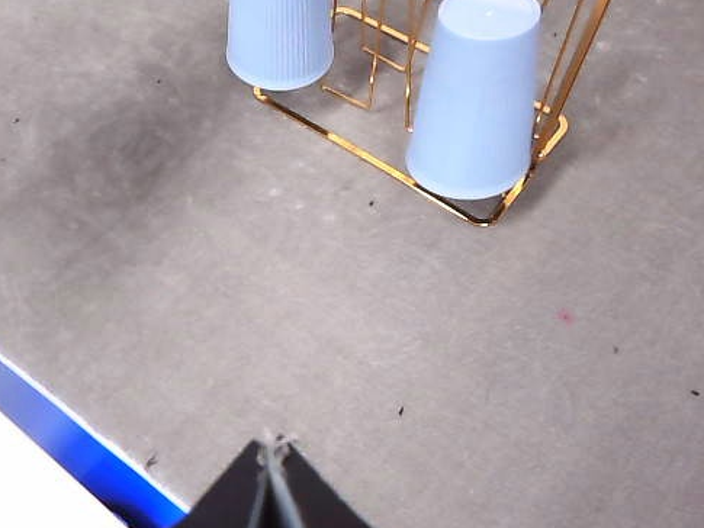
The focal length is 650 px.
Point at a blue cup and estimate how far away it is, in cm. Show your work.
Location: (469, 153)
Endpoints: (421, 87), (534, 95)
Size in pixels = √((534 − 421)² + (95 − 87)²) = 113 px
Real size ≈ 6.6 cm
Depth = focal length × real size ÷ size in pixels = 650 × 6.6 ÷ 113 = 38.0 cm
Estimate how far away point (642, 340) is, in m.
0.434
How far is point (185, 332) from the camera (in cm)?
45.1
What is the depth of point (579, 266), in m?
0.460
